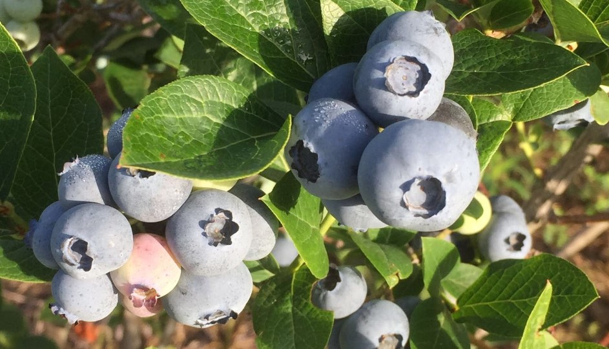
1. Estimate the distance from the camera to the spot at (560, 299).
0.183 m
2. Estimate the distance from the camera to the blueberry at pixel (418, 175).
0.127 m
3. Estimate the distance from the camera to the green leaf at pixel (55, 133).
0.183 m
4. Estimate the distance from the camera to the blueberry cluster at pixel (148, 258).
0.151 m
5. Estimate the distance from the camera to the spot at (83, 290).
0.152 m
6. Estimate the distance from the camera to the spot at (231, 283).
0.158 m
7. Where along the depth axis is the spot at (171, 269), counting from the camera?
0.154 m
